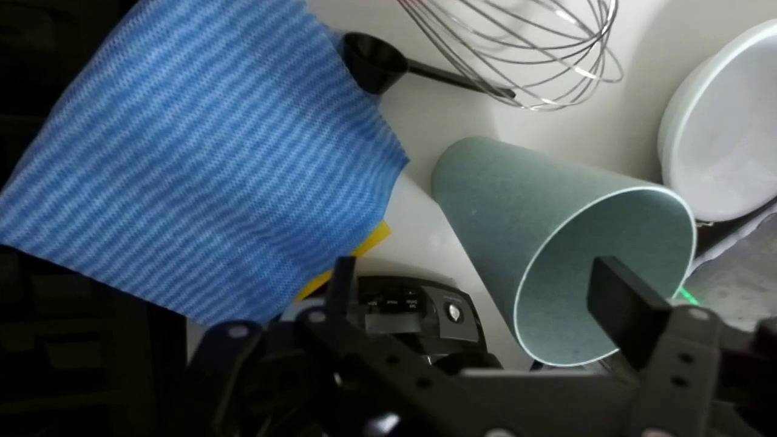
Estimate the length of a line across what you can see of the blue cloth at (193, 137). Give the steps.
True span ≈ 15.4 cm
Edge pixels: (68, 88), (383, 213)
Span in pixels = √((383 - 68)² + (213 - 88)²) = 339 px
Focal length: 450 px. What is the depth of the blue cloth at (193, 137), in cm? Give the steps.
Depth = focal length × true span / span in pixels = 450 × 15.4 / 339 = 20.4 cm
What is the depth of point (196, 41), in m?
0.18
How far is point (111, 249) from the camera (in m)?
0.20
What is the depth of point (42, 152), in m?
0.17
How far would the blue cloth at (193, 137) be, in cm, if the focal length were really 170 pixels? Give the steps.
Depth = focal length × true span / span in pixels = 170 × 15.4 / 339 = 7.7 cm
